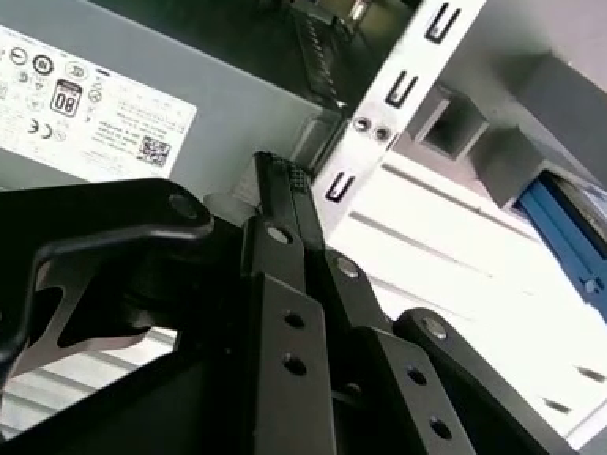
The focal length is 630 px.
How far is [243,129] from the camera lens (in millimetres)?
213

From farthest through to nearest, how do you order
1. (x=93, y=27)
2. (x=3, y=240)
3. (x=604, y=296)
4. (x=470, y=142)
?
1. (x=470, y=142)
2. (x=604, y=296)
3. (x=93, y=27)
4. (x=3, y=240)

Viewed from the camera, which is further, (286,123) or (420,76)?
(286,123)

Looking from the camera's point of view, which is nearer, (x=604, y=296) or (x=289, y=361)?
(x=289, y=361)

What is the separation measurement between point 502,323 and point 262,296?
41.6cm

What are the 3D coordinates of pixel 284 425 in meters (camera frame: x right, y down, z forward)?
(-0.002, 0.023, 0.072)

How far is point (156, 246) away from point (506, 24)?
0.305m

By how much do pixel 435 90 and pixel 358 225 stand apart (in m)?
0.114

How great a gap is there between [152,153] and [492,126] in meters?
0.241

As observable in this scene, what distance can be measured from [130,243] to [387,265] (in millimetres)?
355

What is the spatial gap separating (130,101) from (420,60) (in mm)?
94

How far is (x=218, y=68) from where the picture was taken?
20.2 cm

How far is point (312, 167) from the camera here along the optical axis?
8.64 inches

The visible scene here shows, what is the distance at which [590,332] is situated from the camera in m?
0.490

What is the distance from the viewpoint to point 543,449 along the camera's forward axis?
97 millimetres

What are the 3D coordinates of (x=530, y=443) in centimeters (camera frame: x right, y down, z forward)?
(3.4, 3.3, 9.9)

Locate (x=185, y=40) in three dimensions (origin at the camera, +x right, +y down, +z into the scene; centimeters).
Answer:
(-3.8, -6.1, 19.9)

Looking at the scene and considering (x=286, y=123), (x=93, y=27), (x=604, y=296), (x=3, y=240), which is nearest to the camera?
(x=3, y=240)

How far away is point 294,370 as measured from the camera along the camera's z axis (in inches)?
3.40

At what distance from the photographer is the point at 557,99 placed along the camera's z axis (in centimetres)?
34.4

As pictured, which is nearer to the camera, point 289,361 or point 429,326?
point 289,361

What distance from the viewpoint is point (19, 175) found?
21.5 centimetres

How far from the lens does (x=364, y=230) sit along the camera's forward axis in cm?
42.8
